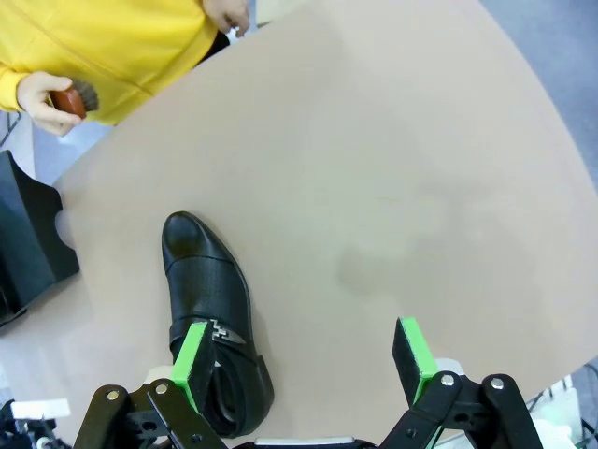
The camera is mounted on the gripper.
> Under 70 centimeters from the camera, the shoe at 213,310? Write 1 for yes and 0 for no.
1
